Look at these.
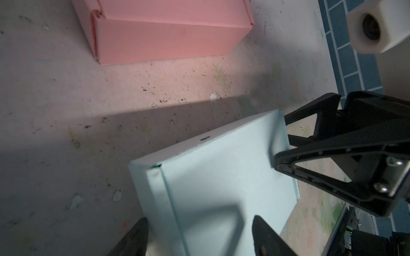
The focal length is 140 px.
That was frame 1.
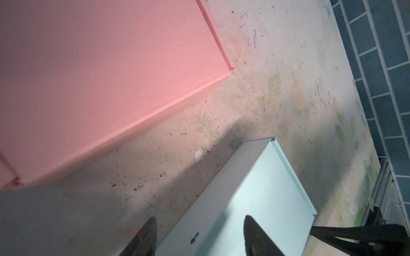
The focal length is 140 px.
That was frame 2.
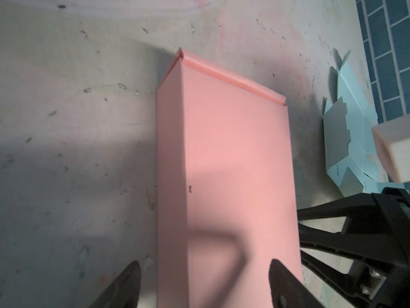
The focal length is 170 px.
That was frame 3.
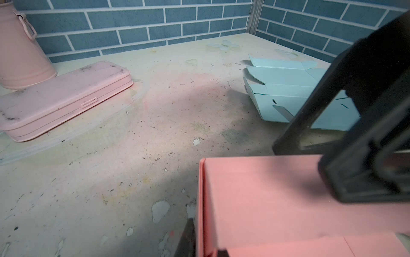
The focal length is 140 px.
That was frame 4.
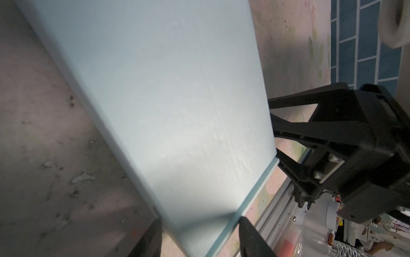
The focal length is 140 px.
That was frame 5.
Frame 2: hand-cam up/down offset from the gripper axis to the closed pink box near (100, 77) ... up: 8 centimetres
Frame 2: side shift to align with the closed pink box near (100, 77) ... left: 5 centimetres
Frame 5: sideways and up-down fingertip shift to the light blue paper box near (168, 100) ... left: 1 centimetre and up: 7 centimetres
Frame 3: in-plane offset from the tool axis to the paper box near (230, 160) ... right: 2 centimetres and up: 4 centimetres
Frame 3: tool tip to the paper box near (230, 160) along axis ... 4 centimetres
